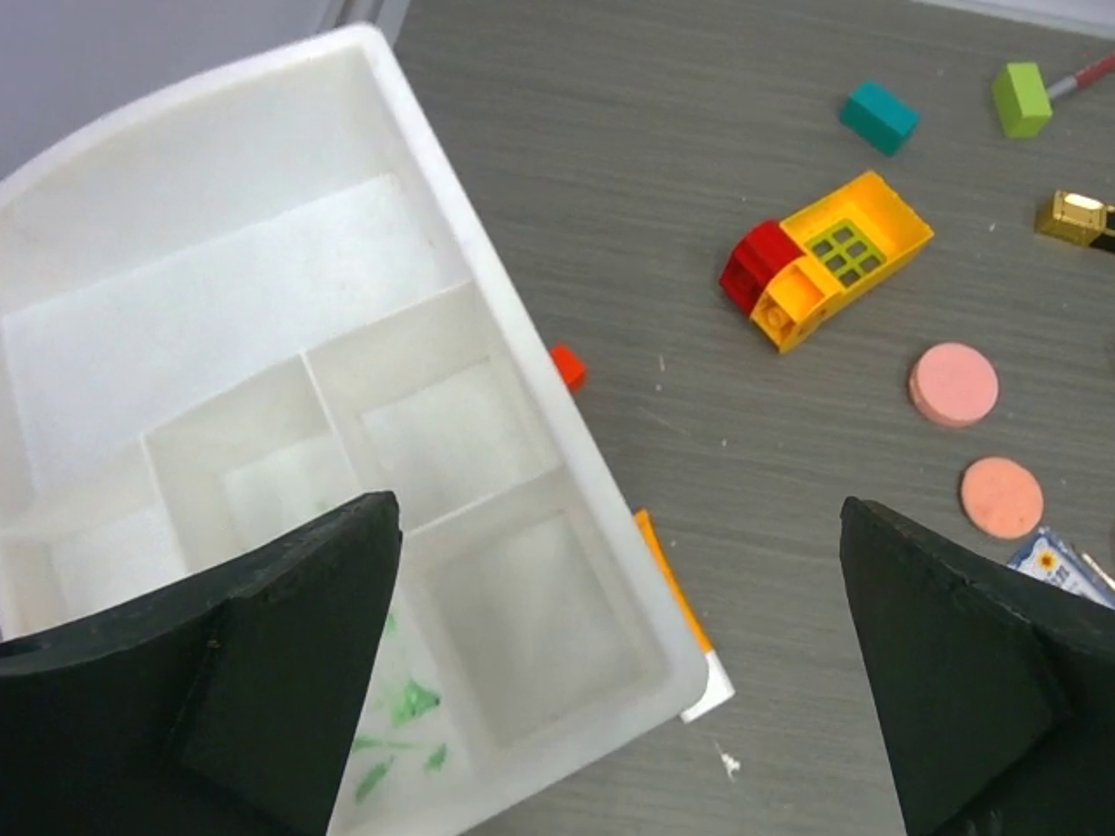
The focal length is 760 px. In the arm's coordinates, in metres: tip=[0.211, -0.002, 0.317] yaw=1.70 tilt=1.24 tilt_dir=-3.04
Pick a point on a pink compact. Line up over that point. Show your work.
Pink compact: pixel (952, 382)
Where the gripper would land: (585, 642)
Offset right in the picture ≈ 0.234 m
Offset up in the picture ≈ 0.163 m
Picture right, in the arm's axes = (cos(yaw), sin(yaw)) = (cos(1.70), sin(1.70)) = (-0.129, 0.992)
Picture up, in the arm's axes = (-sin(yaw), cos(yaw)) = (-0.992, -0.129)
Move = offset right × picture right + offset up × picture up = 0.234 × (-0.129, 0.992) + 0.163 × (-0.992, -0.129) = (-0.192, 0.211) m
Target = tip + move = (0.211, -0.002) + (-0.192, 0.211) = (0.019, 0.209) m
Length of the move = √((-0.192)² + 0.211²) = 0.285 m
Already lined up (within 0.02 m)? 0.285 ≥ 0.02, so no
